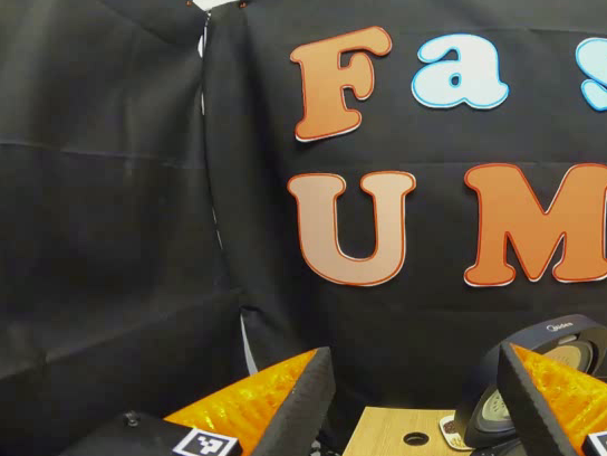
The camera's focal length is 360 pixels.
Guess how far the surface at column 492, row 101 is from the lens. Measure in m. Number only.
0.660

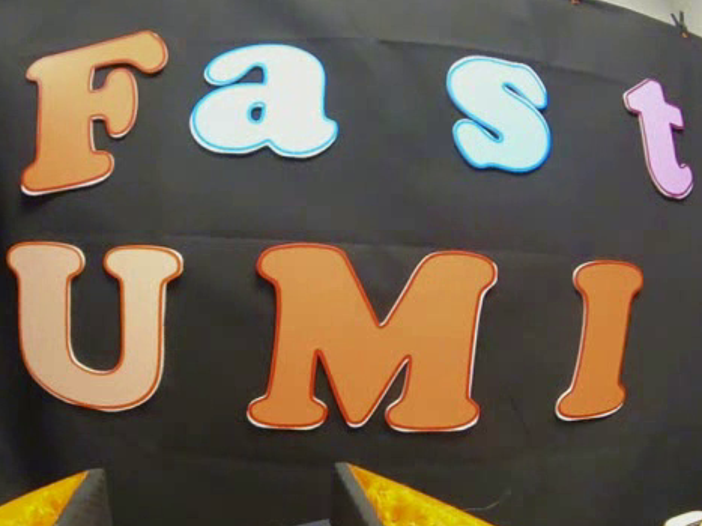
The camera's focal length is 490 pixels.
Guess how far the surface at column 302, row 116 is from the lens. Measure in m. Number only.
0.707

